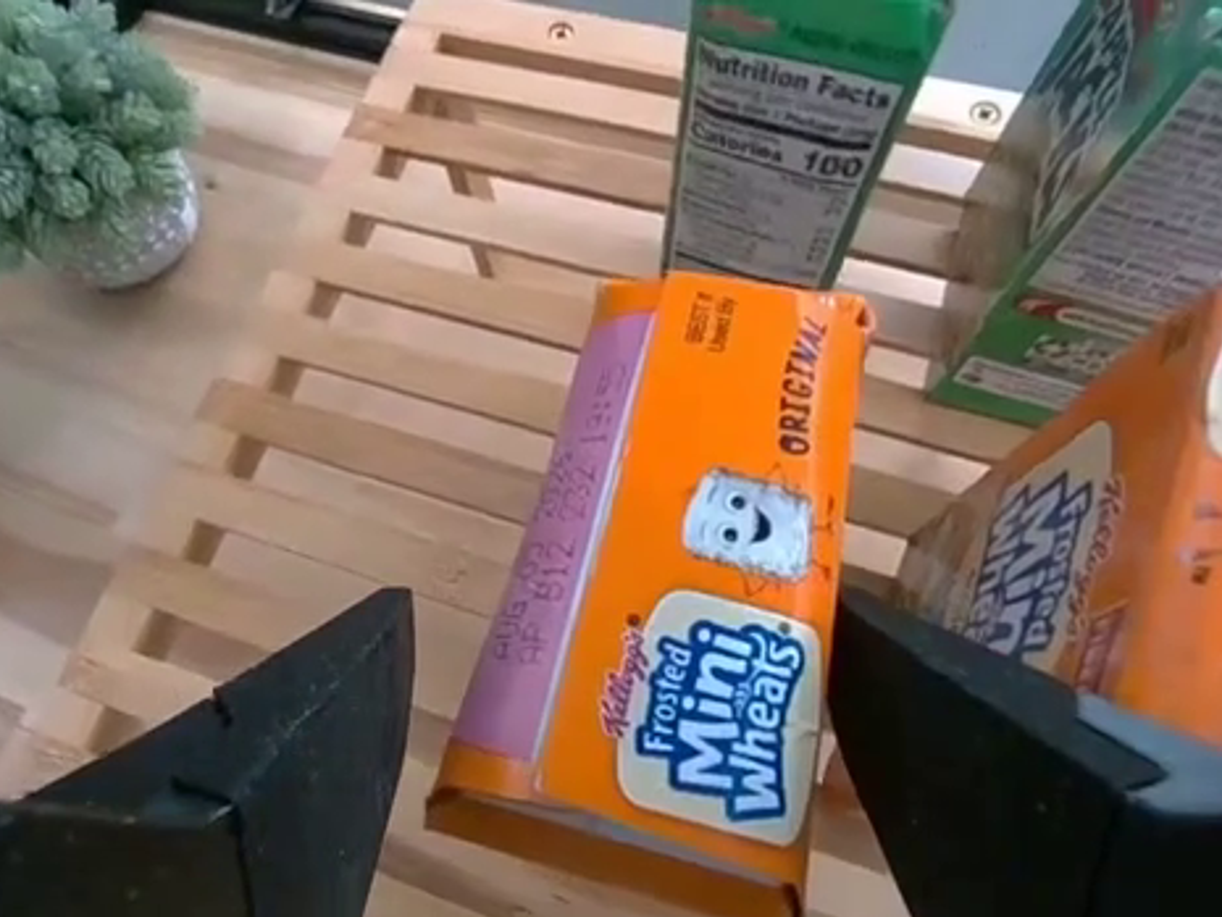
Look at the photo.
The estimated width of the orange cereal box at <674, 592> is 0.037 meters.
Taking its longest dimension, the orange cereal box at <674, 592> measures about 0.074 meters.
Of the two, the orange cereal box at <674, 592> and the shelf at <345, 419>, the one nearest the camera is the orange cereal box.
